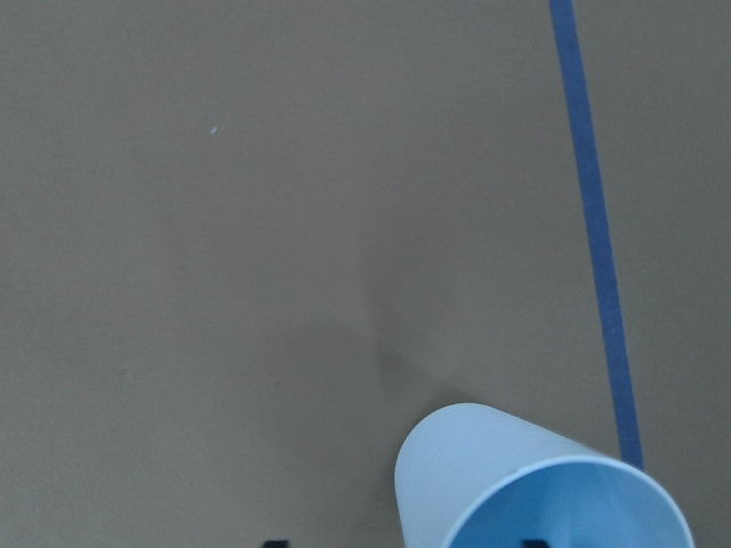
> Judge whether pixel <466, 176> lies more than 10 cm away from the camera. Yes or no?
yes
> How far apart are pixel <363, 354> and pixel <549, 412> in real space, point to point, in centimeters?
approx. 8.6 cm
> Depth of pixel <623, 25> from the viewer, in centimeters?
approx. 22.4 cm
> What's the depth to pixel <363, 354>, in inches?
approx. 8.5 in
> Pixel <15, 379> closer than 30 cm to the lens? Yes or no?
yes
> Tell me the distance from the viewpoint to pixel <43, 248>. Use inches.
approx. 7.7 in
